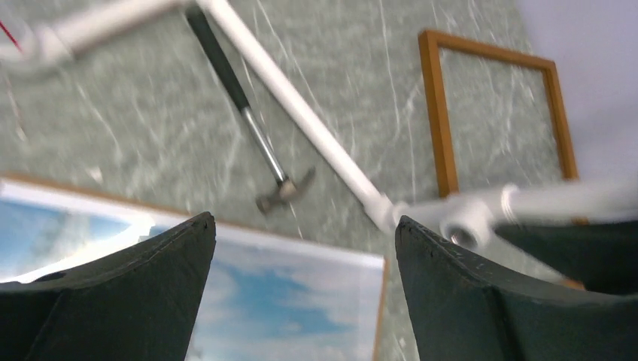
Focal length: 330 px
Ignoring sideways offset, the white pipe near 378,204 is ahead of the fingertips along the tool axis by sixteen centimetres.
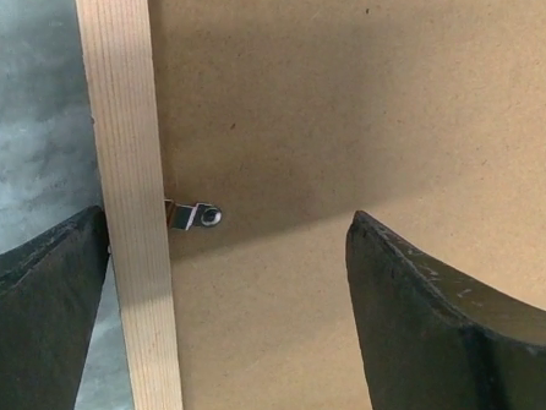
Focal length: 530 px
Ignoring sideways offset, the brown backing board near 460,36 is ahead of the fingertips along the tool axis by five centimetres.
